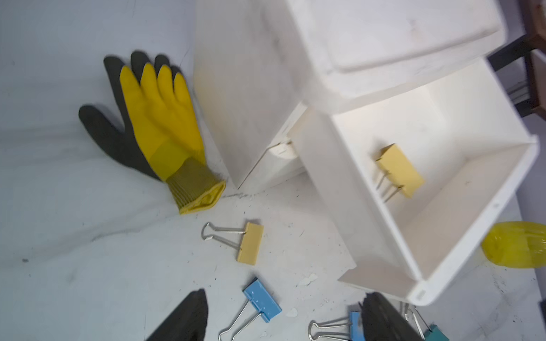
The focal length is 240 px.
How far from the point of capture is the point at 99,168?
0.32m

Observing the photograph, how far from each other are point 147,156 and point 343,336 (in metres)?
0.36

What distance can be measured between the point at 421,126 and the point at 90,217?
0.41m

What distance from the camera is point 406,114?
10.90 inches

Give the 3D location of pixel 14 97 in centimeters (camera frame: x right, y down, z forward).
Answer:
(-31.6, -8.4, 31.2)

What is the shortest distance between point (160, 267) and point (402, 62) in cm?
32.7

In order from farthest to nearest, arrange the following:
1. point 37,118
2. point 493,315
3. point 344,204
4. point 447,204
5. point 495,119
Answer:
point 493,315
point 37,118
point 495,119
point 447,204
point 344,204

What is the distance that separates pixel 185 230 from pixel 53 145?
185mm

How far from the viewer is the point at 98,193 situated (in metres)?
0.31

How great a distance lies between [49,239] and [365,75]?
0.36 meters

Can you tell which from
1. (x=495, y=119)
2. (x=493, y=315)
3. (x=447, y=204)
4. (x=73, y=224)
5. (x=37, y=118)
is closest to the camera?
(x=447, y=204)

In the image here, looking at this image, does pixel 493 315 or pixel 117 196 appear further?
pixel 493 315

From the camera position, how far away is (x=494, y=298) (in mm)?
457

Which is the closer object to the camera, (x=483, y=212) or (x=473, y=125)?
(x=483, y=212)

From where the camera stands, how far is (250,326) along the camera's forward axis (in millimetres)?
313

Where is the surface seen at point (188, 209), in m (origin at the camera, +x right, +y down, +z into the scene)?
(-0.104, 0.046, 0.303)

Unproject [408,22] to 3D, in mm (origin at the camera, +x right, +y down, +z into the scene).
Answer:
(115, -117, 192)

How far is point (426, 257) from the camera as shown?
174 mm

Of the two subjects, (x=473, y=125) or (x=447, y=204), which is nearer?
(x=447, y=204)

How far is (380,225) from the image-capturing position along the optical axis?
15.8 centimetres

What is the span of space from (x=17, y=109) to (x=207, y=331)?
0.34 metres

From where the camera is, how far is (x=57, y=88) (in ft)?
1.08

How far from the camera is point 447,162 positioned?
0.28 metres
